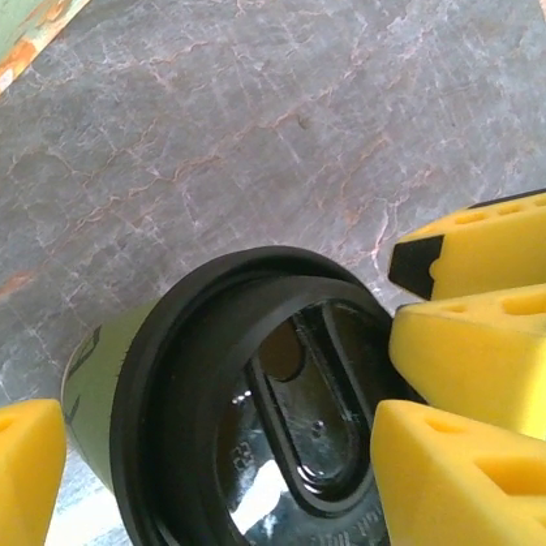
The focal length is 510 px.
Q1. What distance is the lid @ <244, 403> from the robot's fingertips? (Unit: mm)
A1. I'd put it at 15 millimeters.

